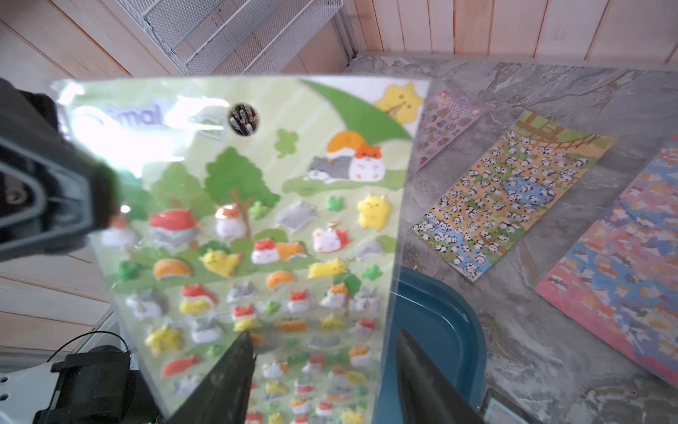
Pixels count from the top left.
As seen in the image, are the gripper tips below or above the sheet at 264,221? below
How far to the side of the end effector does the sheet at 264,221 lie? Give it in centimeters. 1.9 centimeters to the left
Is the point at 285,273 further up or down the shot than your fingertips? up
